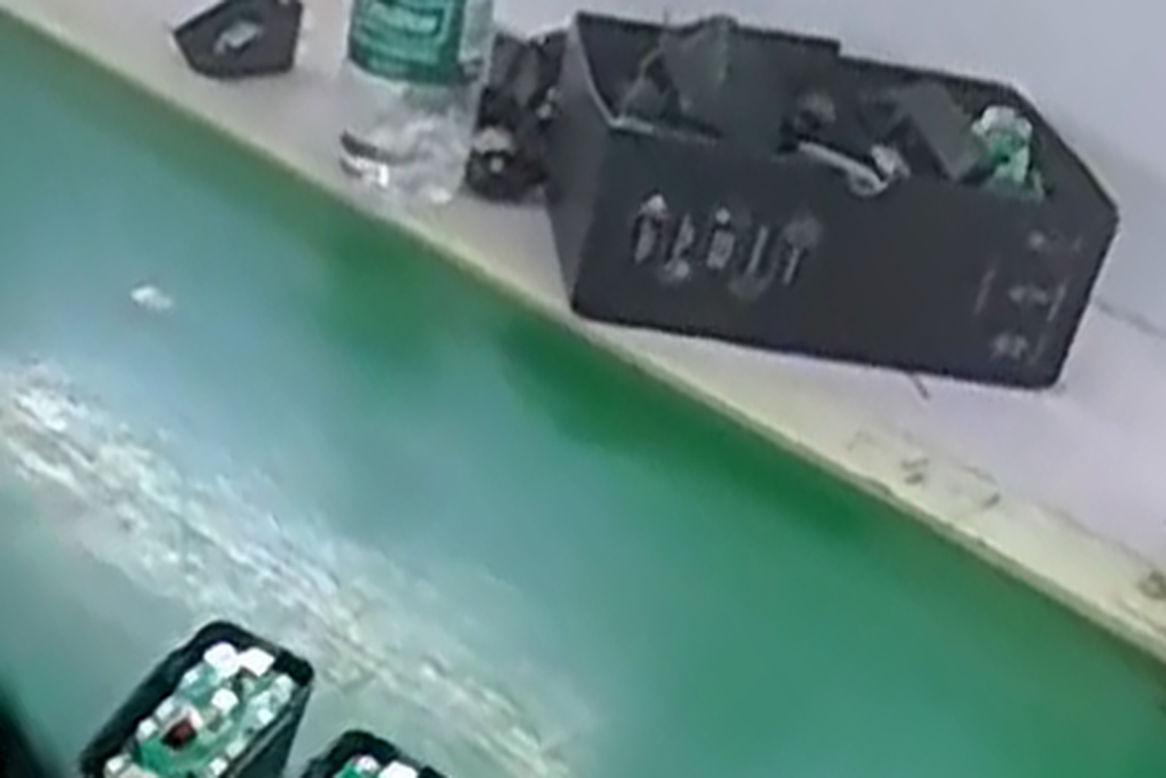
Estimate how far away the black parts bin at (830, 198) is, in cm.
91.2
